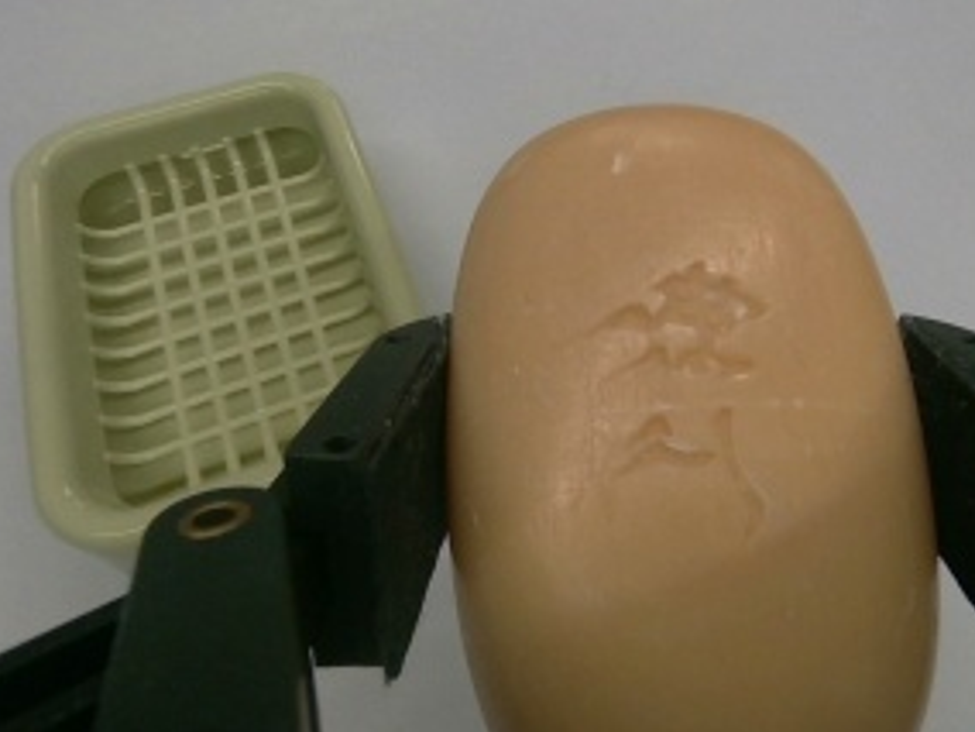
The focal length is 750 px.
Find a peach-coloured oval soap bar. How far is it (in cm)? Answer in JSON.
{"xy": [695, 544], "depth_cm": 7.2}
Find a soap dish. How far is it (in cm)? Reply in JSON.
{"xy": [214, 283], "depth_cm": 19.0}
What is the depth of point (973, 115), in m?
0.251
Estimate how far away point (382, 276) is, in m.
0.175
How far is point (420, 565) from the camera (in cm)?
8.0
